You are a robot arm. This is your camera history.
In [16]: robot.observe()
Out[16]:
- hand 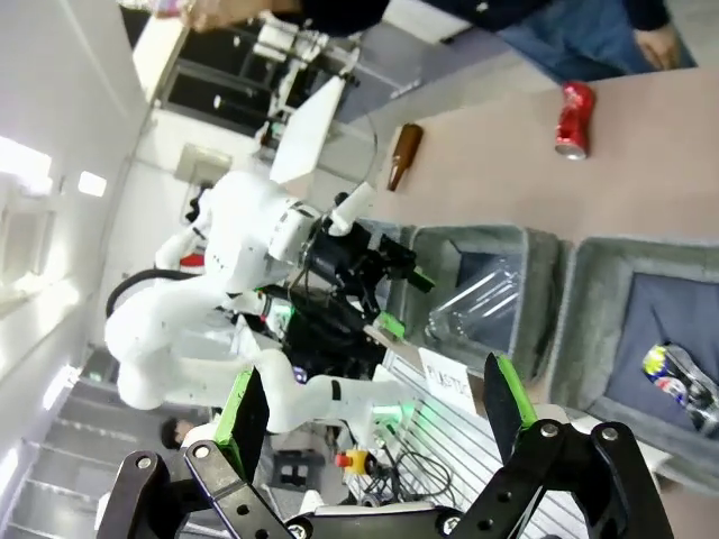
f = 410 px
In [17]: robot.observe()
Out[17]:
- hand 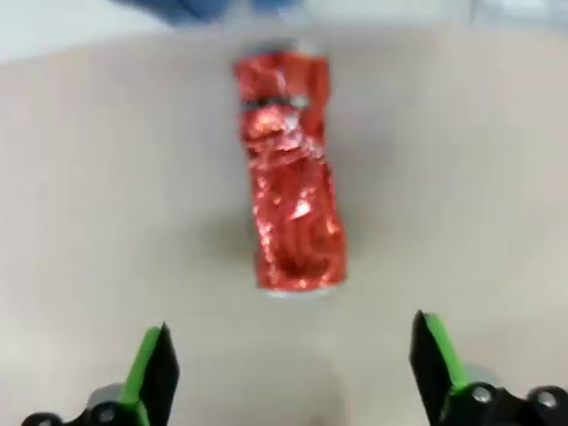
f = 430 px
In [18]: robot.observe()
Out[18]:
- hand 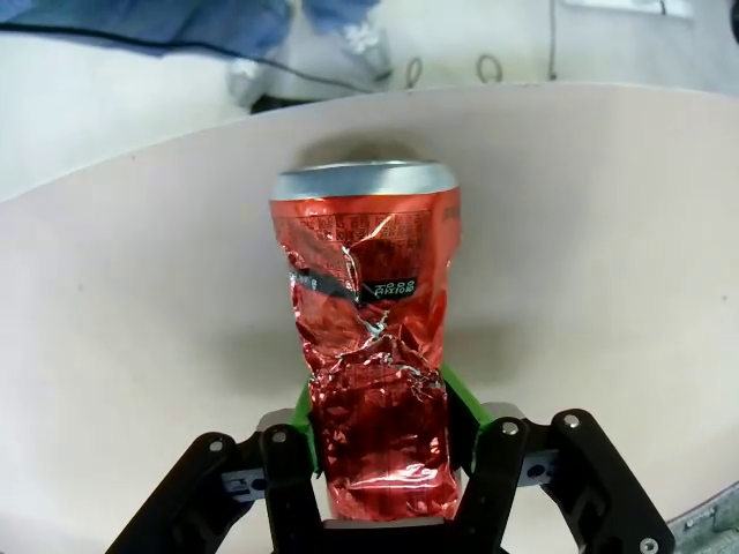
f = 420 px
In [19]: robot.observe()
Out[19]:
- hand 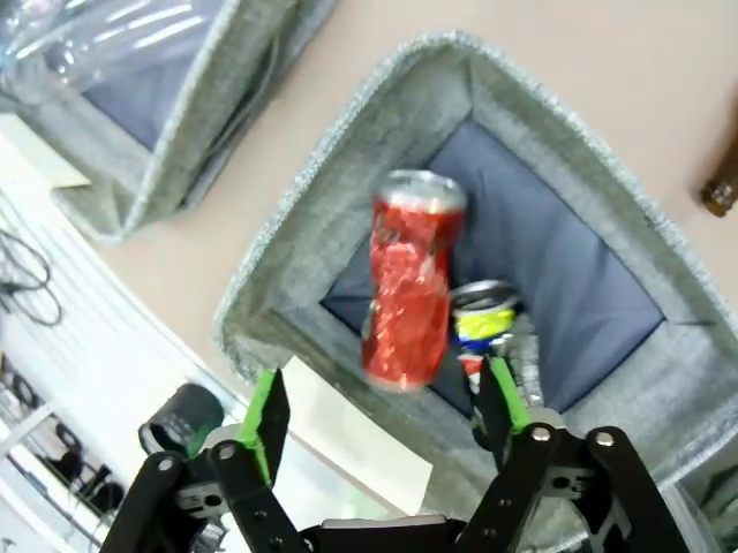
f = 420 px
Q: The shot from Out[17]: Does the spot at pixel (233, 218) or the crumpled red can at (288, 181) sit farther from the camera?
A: Between the crumpled red can at (288, 181) and the spot at pixel (233, 218), the one that lies farther from the camera is the spot at pixel (233, 218).
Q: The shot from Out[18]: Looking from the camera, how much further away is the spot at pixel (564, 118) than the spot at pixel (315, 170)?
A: Taking the spot at pixel (315, 170) as the reference, the spot at pixel (564, 118) is farther away by 2.4 centimetres.
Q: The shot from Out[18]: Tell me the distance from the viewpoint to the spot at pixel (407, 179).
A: The spot at pixel (407, 179) has a depth from the camera of 9.8 centimetres.
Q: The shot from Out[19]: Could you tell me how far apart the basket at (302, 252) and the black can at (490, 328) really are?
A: Straight-line distance, the basket at (302, 252) to the black can at (490, 328): 13.0 centimetres.
